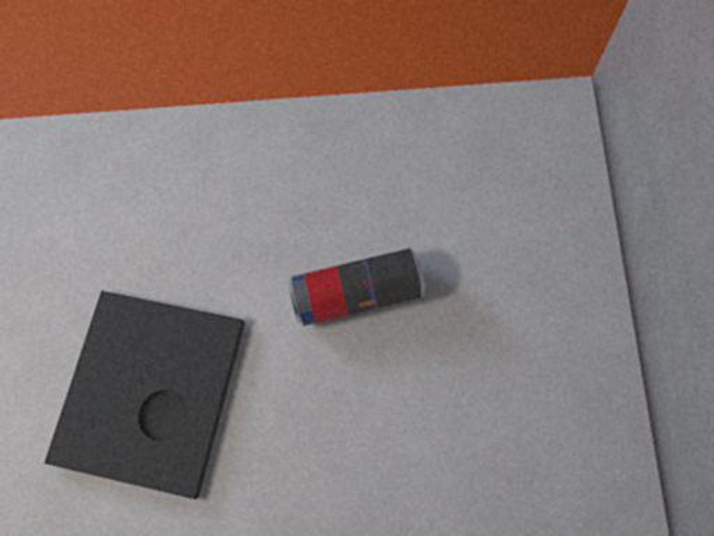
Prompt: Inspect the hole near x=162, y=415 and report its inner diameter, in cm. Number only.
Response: 5.1

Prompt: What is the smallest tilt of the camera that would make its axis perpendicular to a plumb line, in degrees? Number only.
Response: 73

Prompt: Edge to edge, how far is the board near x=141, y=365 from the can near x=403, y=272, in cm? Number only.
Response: 5.7

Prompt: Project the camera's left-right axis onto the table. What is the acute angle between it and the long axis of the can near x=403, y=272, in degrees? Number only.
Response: 13

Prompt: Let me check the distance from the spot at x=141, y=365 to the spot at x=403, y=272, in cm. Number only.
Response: 28.5

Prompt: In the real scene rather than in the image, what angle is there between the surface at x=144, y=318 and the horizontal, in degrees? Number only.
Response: 0

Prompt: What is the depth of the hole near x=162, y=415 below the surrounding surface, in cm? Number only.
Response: 1.0

